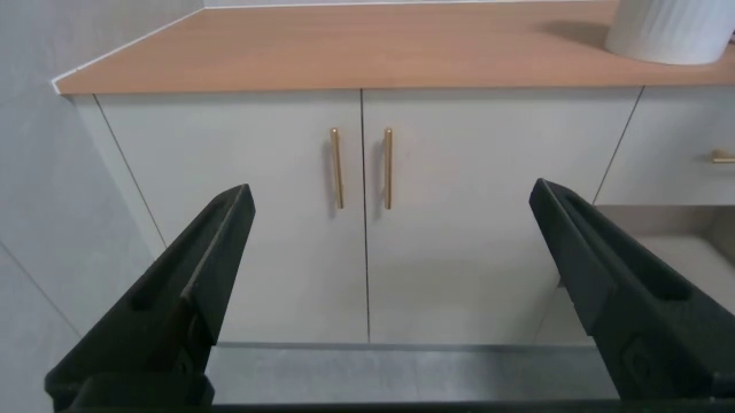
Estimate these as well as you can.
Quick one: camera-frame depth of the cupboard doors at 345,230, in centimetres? 69.1
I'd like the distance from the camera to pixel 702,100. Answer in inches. 20.8
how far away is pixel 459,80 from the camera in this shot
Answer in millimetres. 506
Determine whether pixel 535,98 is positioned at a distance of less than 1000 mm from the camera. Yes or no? Yes.
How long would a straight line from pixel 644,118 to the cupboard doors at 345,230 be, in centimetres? 50.5
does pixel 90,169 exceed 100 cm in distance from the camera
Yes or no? No.
